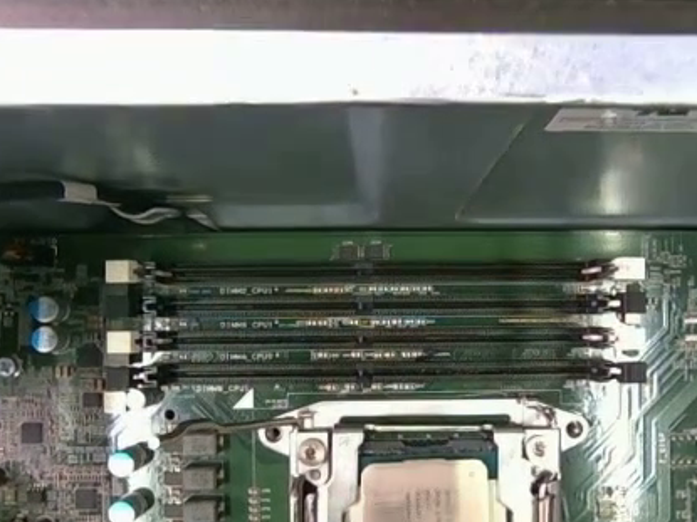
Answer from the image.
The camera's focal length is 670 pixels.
Question: Identify the one closer to the camera: the cover at (x=434, y=435) or the surface at (x=615, y=146).
Answer: The surface at (x=615, y=146).

Question: Please verify whether the lens is less than 10 cm from the cpu at (x=427, y=511).
Answer: No.

Question: Work out how far the surface at (x=649, y=138) is from the camera's viewpoint.
Answer: 11.2 cm.

